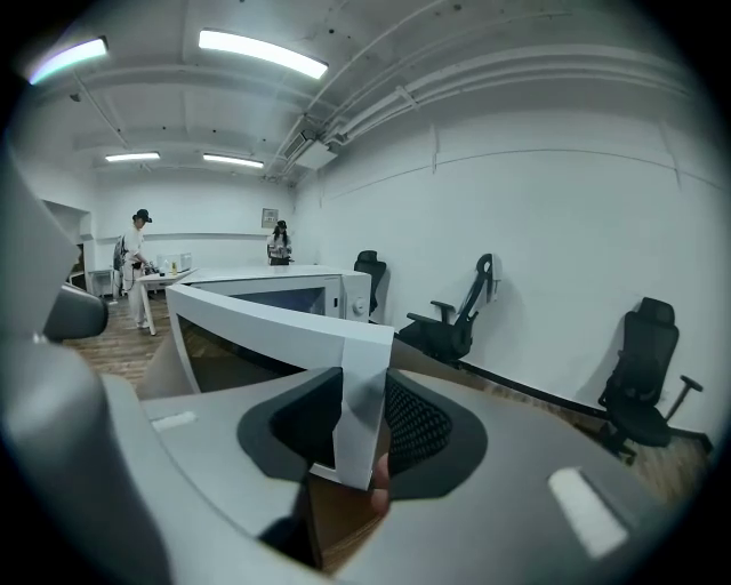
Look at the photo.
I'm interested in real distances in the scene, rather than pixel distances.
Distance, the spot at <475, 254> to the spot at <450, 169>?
roughly 0.94 m
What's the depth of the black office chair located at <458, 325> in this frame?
roughly 1.19 m
